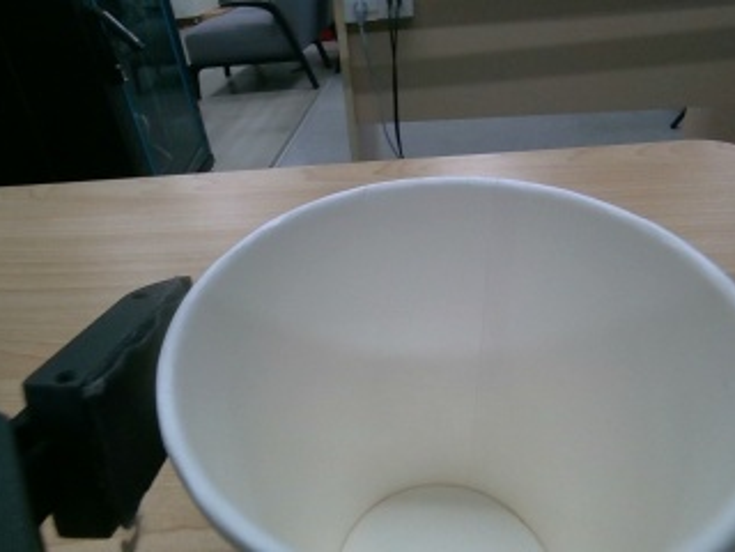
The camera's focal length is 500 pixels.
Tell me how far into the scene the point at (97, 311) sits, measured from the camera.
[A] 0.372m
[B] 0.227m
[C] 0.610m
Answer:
B
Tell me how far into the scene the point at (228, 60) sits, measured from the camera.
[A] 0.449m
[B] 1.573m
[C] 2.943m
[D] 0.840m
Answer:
C
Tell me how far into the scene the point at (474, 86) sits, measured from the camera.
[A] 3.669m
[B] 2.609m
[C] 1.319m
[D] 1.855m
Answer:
C
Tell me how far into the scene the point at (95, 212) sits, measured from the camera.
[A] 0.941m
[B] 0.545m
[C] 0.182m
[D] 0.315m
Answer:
D
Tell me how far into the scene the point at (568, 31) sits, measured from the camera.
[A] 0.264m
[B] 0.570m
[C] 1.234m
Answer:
C
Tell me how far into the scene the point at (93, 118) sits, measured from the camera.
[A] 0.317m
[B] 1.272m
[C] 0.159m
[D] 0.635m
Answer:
B
